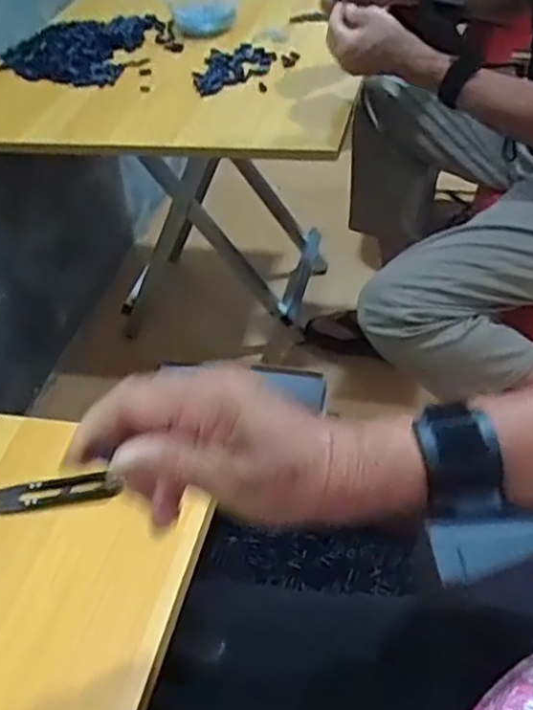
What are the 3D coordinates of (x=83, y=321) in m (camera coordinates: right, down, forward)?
(-0.349, -0.062, 1.331)

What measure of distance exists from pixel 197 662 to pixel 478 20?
0.95 m

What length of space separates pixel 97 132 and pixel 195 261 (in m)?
0.56

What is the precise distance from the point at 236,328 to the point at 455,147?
69.1 cm

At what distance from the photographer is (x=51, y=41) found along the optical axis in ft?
3.44

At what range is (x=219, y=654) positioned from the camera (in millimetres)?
425

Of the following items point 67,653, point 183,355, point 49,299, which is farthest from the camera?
point 183,355

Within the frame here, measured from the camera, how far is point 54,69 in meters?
1.04

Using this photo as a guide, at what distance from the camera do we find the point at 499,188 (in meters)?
1.02

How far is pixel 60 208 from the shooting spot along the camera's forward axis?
1.24 meters

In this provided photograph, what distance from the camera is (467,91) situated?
786 mm

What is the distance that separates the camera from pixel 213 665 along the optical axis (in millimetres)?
423

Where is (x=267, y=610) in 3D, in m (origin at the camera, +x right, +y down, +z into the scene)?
(0.001, 0.160, 0.422)

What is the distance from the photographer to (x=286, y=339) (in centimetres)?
128.3

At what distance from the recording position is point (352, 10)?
2.687ft

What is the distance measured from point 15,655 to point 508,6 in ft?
3.21

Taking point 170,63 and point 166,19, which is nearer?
point 170,63

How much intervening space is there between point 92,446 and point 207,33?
0.91 metres

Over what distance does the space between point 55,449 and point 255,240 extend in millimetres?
1142

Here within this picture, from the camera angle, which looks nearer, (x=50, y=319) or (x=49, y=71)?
(x=49, y=71)

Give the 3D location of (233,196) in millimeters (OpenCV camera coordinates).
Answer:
(-69, -343, 1501)

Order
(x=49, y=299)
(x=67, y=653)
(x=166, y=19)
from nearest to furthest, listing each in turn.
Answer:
(x=67, y=653) → (x=166, y=19) → (x=49, y=299)

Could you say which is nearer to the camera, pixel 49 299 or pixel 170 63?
pixel 170 63
